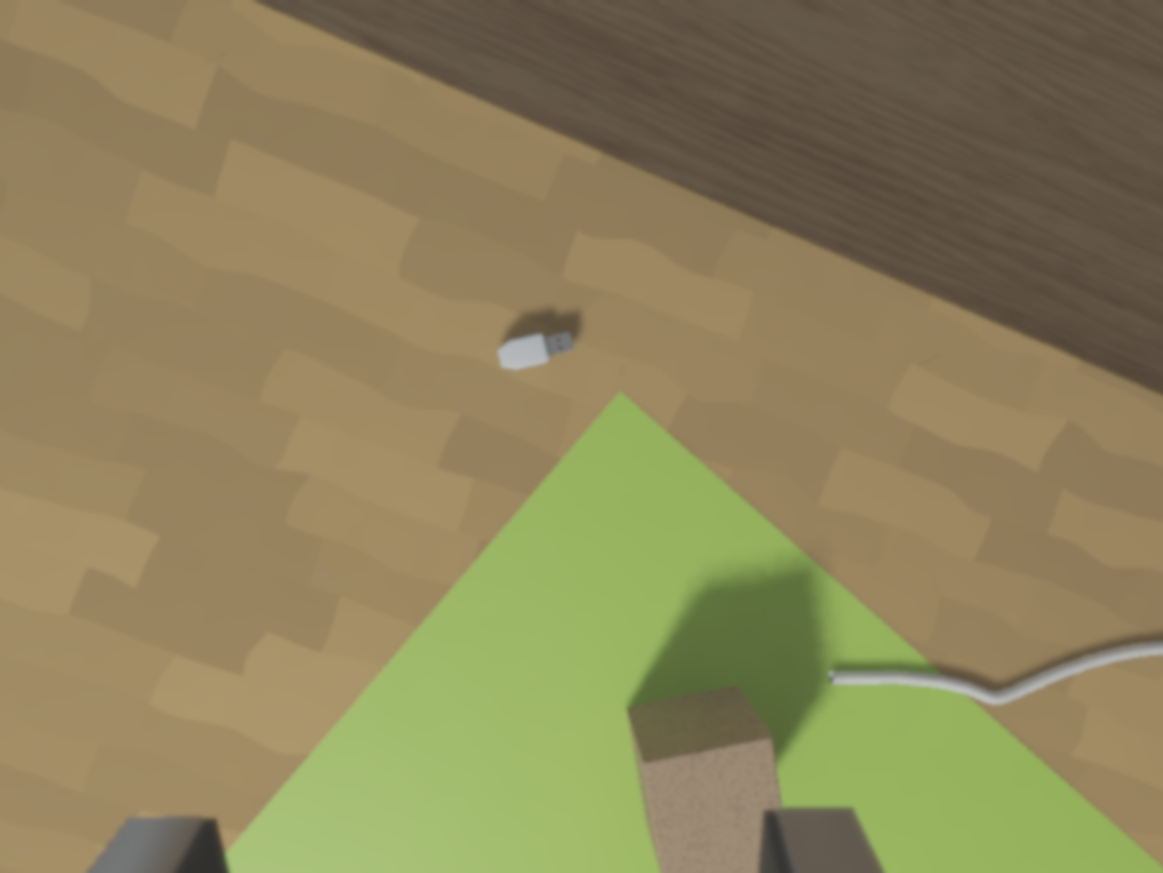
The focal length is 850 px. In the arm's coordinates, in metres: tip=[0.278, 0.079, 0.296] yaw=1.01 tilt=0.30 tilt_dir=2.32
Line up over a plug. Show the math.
Plug: at (532, 350)
Spot straight below the gripper: (516, 509)
Gap right in the image ≈ 0.009 m
Gap up in the image ≈ 0.072 m
Image right, in the arm's axes = (cos(yaw), sin(yaw)) = (cos(1.01), sin(1.01)) = (0.532, 0.847)
Image up, in the arm's axes = (-sin(yaw), cos(yaw)) = (-0.847, 0.532)
Move = gap right × image right + gap up × image up = 0.009 × (0.532, 0.847) + 0.072 × (-0.847, 0.532) = (-0.056, 0.046) m
New position = tip + move = (0.278, 0.079) + (-0.056, 0.046) = (0.222, 0.125) m
Length of the move = √((-0.056)² + 0.046²) = 0.072 m
Lined up to begin with (within 0.02 m)? 0.072 ≥ 0.02, so no
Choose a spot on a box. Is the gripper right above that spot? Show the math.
Box: at (705, 784)
Spot straight below the gripper: (516, 509)
Gap right in the image ≈ 0.078 m
Gap up in the image ≈ -0.108 m
Image right, in the arm's axes = (cos(yaw), sin(yaw)) = (cos(1.01), sin(1.01)) = (0.532, 0.847)
Image up, in the arm's axes = (-sin(yaw), cos(yaw)) = (-0.847, 0.532)
Move = gap right × image right + gap up × image up = 0.078 × (0.532, 0.847) + (-0.108) × (-0.847, 0.532) = (0.133, 0.009) m
New position = tip + move = (0.278, 0.079) + (0.133, 0.009) = (0.411, 0.088) m
Length of the move = √(0.133² + 0.009²) = 0.133 m
Lined up (within 0.02 m)? 0.133 ≥ 0.02, so no
